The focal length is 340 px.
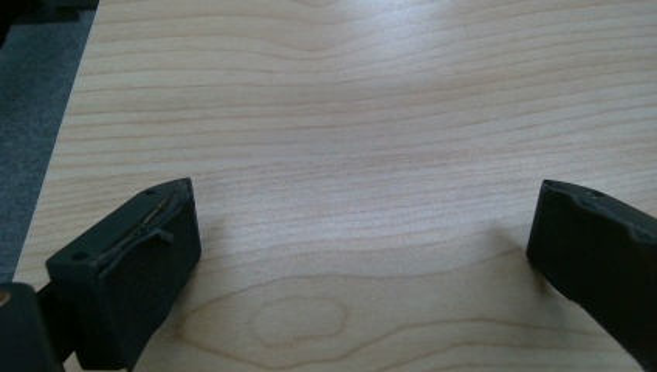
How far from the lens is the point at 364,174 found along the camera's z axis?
0.349 feet

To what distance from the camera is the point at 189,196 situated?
0.080 metres

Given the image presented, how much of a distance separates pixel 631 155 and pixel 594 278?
0.068m

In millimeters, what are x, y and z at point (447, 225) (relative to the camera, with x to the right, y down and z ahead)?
(35, 12, 99)

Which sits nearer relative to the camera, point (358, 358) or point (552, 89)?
point (358, 358)

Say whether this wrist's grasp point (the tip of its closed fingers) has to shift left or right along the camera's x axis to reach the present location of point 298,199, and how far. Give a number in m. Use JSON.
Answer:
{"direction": "left", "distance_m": 0.019}

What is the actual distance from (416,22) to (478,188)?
0.239ft

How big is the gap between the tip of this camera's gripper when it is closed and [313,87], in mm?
46

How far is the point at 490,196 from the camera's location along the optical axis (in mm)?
103

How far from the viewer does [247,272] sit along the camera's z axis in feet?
0.310

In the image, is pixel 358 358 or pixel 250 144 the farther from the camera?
pixel 250 144

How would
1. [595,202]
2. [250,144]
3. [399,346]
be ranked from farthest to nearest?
[250,144]
[399,346]
[595,202]

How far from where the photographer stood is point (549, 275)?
3.33 inches

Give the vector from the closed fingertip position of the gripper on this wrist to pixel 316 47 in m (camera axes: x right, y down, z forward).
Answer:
(-0.014, -0.061, 0.015)

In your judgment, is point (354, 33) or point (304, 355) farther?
point (354, 33)

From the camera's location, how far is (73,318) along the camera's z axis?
0.056 meters

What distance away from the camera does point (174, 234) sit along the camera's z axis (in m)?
0.073

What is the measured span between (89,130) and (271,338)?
9.3cm

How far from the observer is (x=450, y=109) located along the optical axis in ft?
0.380

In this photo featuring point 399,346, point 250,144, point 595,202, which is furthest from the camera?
point 250,144

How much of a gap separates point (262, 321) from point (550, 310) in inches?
3.03

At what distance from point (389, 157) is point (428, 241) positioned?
0.095ft

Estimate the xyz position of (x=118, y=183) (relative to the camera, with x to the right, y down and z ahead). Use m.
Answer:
(-0.067, -0.001, 0.106)

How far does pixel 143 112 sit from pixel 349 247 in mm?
85

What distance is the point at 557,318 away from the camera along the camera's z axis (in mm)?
88

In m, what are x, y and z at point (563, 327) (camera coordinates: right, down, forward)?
(0.061, 0.037, 0.087)

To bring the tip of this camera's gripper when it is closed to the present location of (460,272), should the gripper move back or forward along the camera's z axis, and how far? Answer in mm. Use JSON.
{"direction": "back", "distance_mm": 20}
